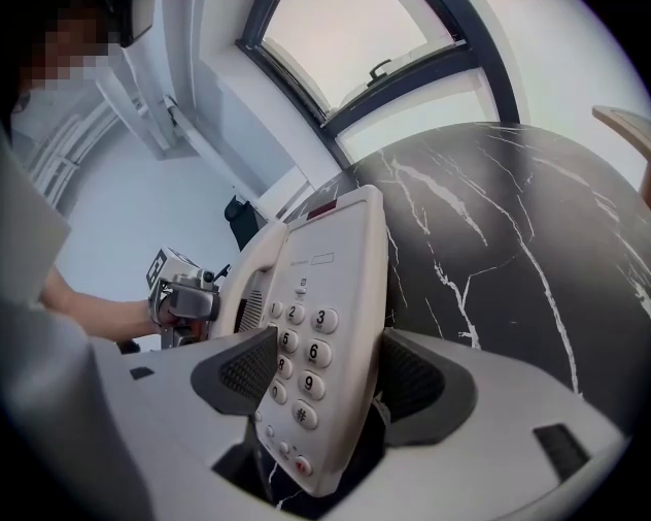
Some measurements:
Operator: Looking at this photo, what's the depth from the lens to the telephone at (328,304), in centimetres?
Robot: That's 10.0 centimetres.
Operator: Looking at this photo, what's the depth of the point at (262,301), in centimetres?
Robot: That's 12.5 centimetres.
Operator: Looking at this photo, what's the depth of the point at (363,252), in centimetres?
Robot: That's 9.3 centimetres.
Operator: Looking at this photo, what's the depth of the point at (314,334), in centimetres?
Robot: That's 9.7 centimetres.
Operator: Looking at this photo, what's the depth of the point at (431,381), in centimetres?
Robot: That's 4.3 centimetres.
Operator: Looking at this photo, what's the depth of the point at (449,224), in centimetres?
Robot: That's 12.2 centimetres.
